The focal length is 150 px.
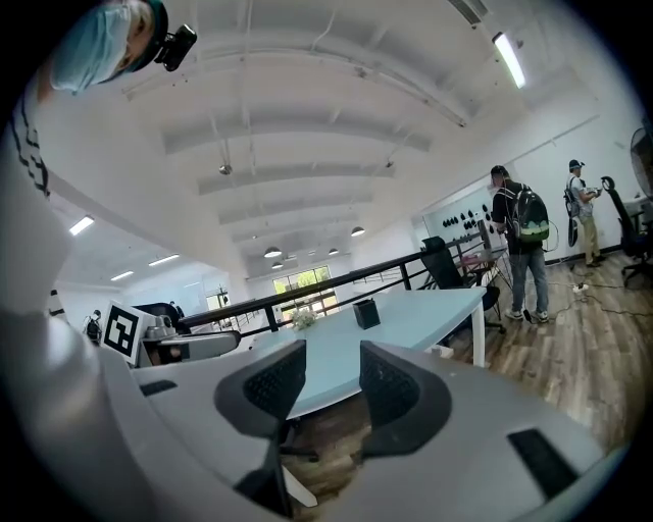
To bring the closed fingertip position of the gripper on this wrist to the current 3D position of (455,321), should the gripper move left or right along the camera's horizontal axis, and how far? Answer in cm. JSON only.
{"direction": "right", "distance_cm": 52.9}

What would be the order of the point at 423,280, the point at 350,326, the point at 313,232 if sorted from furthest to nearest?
the point at 313,232 > the point at 423,280 > the point at 350,326

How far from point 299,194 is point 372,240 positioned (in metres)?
4.036

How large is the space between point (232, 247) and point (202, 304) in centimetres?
247.1

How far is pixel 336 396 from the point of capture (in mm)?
354

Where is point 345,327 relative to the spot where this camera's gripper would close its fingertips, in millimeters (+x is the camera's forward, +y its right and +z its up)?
(726, 103, -311)

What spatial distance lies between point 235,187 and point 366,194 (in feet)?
15.530

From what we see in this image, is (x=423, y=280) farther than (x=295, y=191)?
No

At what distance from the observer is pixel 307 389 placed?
1.238 feet

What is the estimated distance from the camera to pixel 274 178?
11.691ft

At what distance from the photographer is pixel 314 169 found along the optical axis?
388.8 centimetres

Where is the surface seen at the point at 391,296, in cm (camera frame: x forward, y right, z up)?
(126.8, 54.5, -28.3)

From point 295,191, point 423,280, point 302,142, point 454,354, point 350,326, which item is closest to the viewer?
point 350,326

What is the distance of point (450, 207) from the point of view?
492.9 cm

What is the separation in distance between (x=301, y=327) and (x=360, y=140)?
13.484 feet

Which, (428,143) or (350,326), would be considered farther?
(428,143)

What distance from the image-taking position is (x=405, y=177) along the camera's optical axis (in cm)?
466.0

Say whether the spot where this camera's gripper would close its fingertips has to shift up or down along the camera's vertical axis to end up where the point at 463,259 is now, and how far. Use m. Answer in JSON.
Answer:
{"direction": "up", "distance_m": 0.114}

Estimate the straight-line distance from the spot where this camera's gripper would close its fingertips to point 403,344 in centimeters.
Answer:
50.6

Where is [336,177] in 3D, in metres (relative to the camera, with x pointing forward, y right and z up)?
(4.402, 0.241, 2.648)

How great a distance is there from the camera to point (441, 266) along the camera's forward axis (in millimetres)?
1516

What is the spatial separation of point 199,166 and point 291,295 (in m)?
3.488

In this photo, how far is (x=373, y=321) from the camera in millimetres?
721

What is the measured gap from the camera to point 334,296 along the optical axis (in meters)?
8.283

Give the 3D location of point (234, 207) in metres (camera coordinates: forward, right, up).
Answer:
(4.199, -2.918, 1.741)

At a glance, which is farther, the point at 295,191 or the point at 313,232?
the point at 313,232

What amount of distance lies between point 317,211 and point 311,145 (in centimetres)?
301.0
